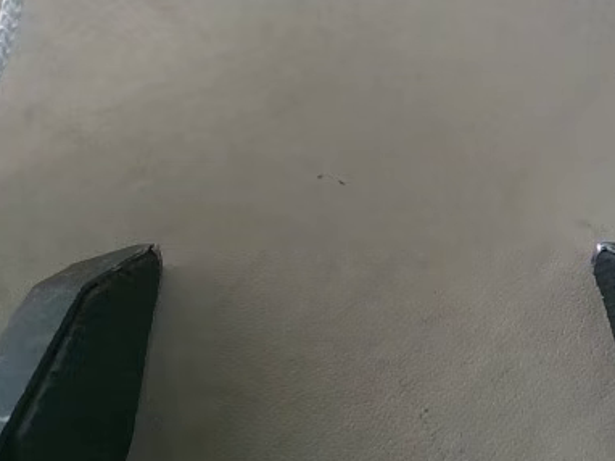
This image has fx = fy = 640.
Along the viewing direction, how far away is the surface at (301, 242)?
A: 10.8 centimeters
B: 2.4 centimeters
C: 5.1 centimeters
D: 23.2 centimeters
A
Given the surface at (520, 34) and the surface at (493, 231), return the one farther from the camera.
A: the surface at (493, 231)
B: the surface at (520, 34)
B
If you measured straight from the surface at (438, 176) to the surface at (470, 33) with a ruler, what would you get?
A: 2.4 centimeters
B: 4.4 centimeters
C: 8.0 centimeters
B
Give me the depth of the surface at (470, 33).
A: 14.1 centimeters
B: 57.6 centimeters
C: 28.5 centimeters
A
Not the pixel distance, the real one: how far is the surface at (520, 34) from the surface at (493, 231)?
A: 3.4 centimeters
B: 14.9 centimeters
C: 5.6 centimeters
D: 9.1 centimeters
C
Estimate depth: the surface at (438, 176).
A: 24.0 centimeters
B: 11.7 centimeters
B
